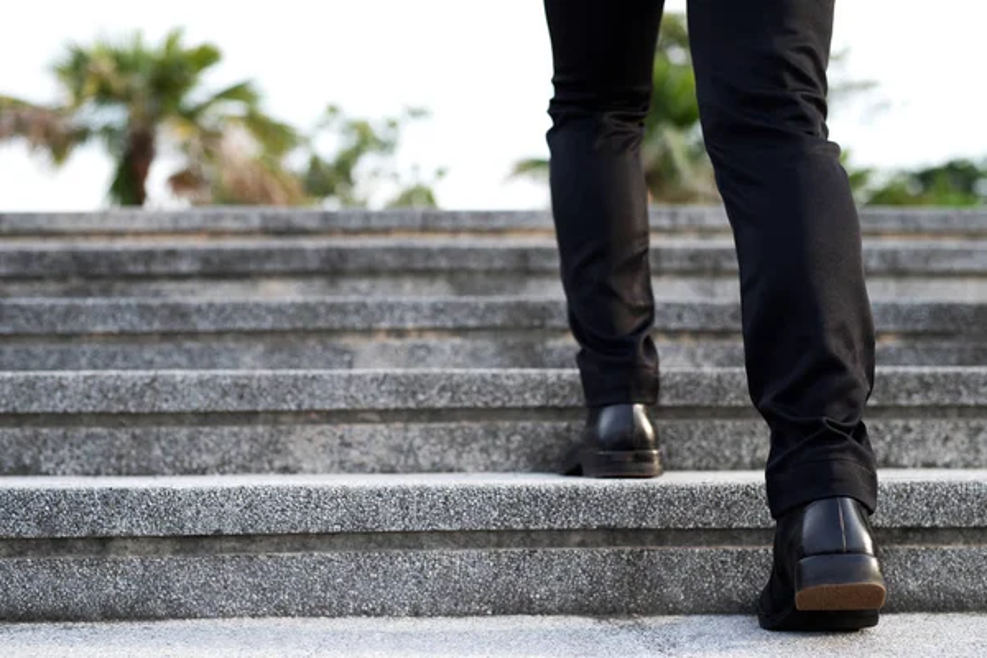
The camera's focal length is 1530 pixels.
Input: Please check if the black leather shoe @ (823, 569)'s width goes beyond 0.6 ft.
Output: no
